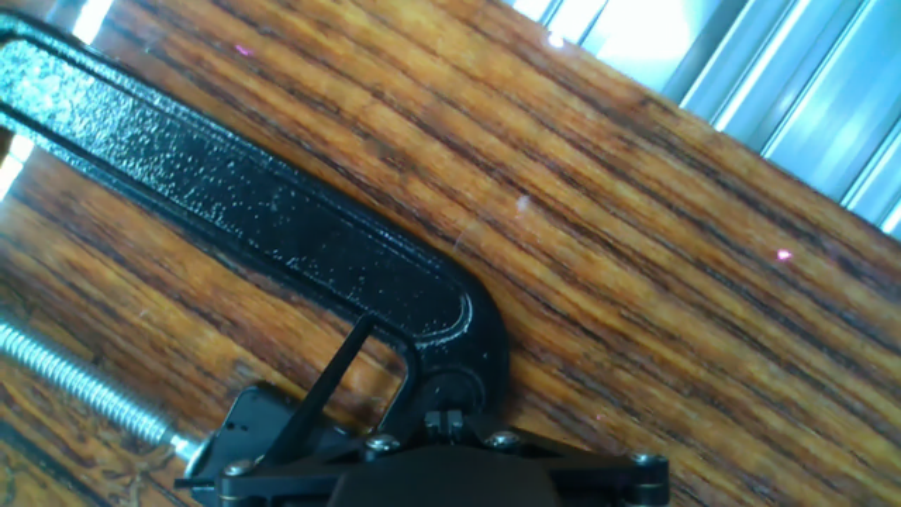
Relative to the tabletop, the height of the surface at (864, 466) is 0 centimeters.
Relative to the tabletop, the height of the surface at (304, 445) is 2 centimeters.
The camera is 26 centimeters above the tabletop.
